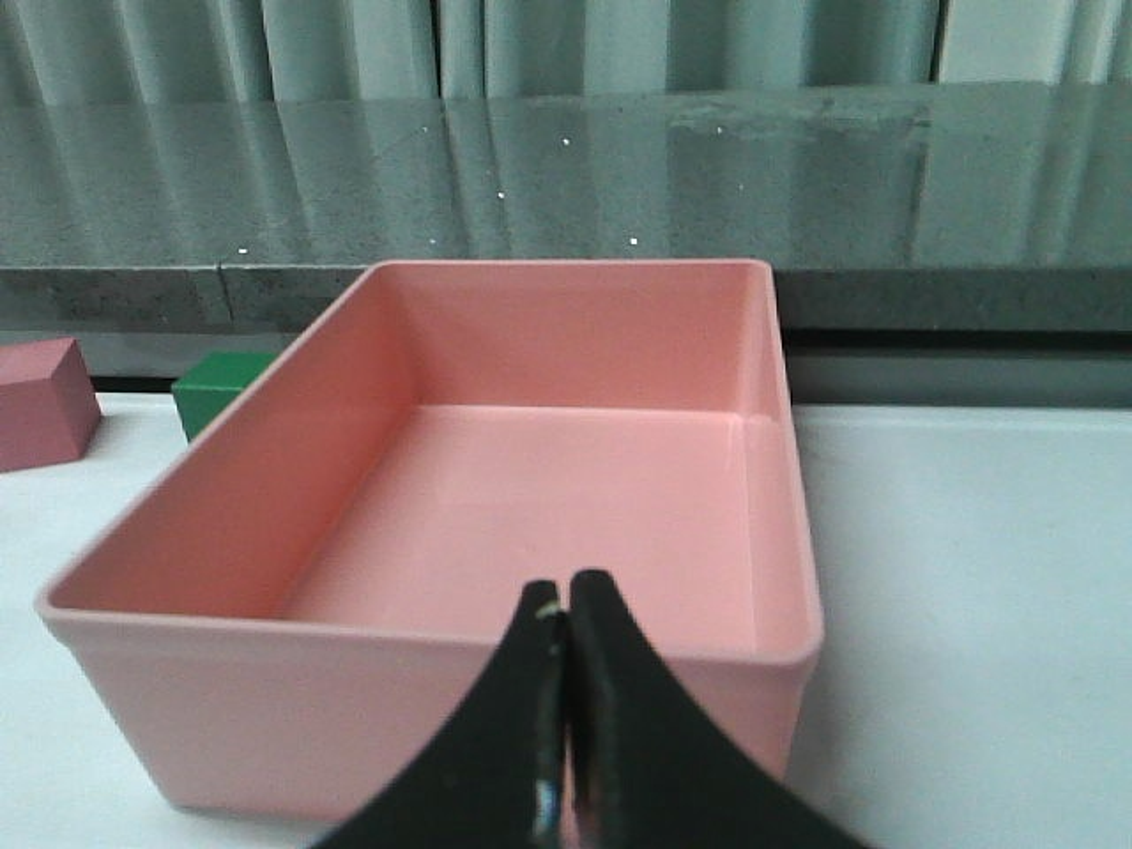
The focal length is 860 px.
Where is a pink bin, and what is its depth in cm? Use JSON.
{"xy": [481, 428], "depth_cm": 53.9}
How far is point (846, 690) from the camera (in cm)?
34.5
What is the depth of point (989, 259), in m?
0.487
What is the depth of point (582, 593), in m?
0.107
